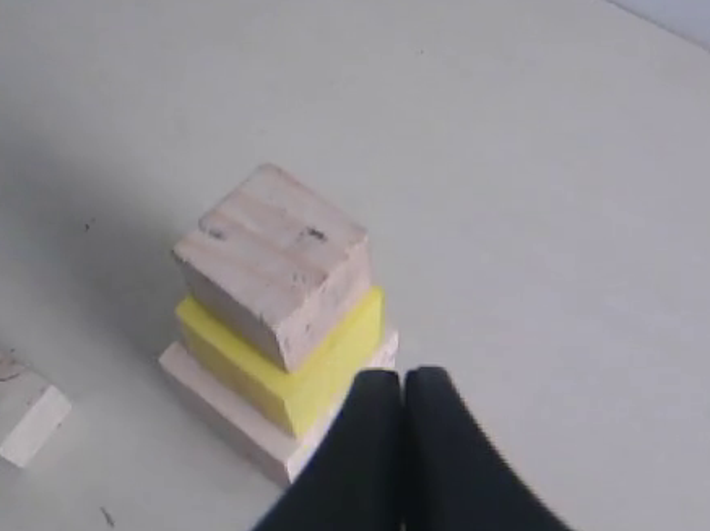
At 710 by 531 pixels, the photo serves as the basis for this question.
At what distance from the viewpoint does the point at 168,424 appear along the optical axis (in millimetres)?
459

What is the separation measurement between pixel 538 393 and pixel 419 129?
0.651ft

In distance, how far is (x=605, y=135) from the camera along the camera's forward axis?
1.779ft

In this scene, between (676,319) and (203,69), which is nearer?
(676,319)

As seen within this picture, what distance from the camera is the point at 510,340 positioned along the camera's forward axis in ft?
1.560

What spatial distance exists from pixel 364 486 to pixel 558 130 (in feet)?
1.622

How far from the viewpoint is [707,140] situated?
53.9cm

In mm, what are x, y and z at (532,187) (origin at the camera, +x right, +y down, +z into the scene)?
(118, -52, 524)

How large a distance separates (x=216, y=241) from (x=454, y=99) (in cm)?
31.5

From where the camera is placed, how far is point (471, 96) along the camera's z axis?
560 mm

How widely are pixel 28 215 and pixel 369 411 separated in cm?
47.3

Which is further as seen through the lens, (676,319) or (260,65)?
(260,65)

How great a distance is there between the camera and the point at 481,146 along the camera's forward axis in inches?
21.26

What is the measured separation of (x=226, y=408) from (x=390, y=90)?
277 millimetres

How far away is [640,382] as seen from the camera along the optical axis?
0.462 meters

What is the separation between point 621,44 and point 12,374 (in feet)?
1.505

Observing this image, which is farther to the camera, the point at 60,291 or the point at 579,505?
the point at 60,291

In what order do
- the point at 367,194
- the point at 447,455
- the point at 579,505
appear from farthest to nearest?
the point at 367,194 > the point at 579,505 > the point at 447,455

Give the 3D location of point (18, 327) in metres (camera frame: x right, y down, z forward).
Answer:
(-0.197, 0.035, 0.488)

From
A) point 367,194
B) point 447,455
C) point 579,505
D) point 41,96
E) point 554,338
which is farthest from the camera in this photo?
point 41,96

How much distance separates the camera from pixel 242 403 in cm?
37.9

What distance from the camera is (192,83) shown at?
1.865 ft

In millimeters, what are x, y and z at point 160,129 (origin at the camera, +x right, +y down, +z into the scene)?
(-133, -94, 552)
